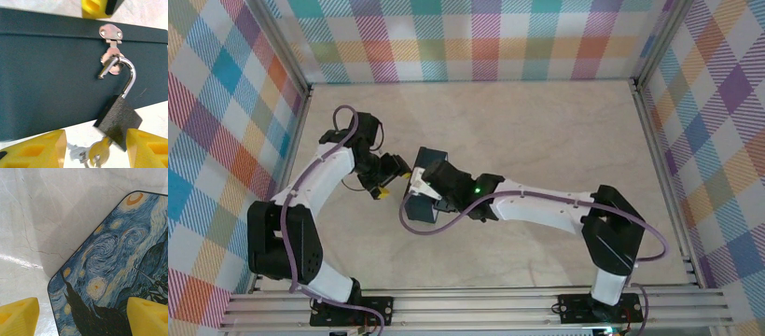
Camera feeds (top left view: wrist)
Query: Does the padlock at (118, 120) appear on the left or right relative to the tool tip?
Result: right
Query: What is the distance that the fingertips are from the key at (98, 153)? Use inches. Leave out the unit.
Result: 0.5
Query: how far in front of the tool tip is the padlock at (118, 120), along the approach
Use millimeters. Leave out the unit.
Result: 9
